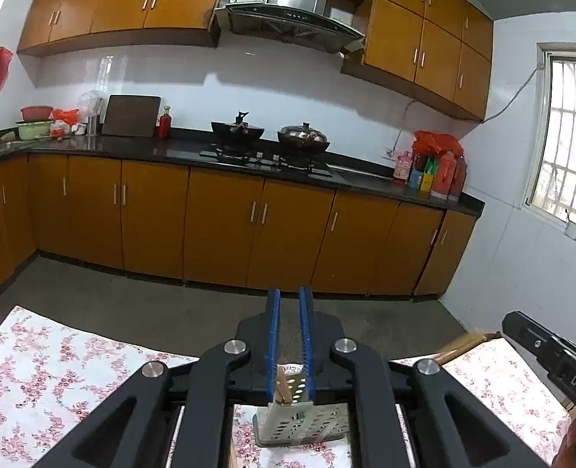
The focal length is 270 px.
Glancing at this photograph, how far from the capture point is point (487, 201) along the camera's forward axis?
1.537 meters

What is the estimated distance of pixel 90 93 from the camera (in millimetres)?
1339

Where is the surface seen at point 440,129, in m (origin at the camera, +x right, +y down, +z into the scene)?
(1.303, -0.883, 1.887)

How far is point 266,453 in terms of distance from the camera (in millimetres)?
263

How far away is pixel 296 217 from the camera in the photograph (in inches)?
55.85

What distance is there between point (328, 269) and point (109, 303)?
1.288 metres

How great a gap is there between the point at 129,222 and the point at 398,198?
1.530 metres

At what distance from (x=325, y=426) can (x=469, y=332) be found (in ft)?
6.191

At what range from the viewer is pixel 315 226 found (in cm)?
145.5

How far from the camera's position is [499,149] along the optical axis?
141.6 cm

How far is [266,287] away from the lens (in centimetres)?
158.7

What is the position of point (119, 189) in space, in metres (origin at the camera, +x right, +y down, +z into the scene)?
(-0.885, -0.227, 1.196)

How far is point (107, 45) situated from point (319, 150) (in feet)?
5.713

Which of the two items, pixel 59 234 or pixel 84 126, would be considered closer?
pixel 59 234

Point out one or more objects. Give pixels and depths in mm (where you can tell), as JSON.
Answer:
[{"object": "perforated metal utensil holder", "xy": [304, 423], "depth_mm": 247}, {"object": "wooden stick", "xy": [282, 386]}, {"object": "floral cloth", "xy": [52, 379]}]

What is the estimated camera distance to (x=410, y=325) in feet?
5.169

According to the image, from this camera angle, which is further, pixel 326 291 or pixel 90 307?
pixel 326 291

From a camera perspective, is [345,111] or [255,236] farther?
[345,111]
